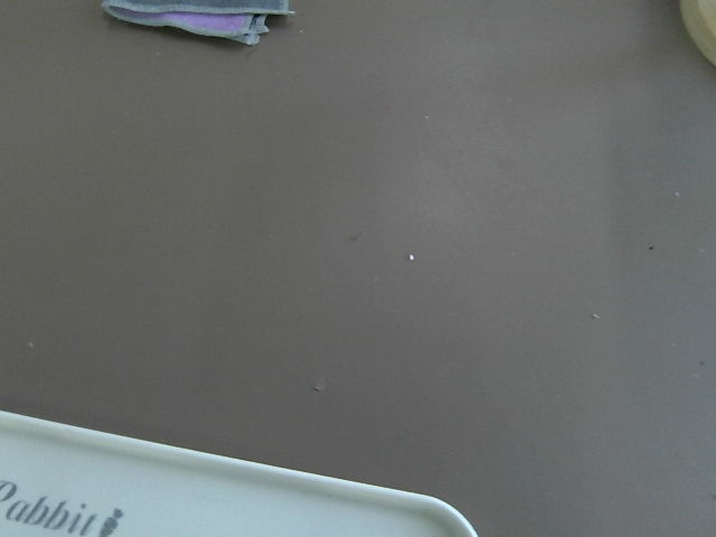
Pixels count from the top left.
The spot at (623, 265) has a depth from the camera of 31.9 cm.
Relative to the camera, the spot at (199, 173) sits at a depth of 34.2 cm.
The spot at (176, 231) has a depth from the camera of 32.9 cm.
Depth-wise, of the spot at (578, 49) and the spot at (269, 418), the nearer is the spot at (269, 418).
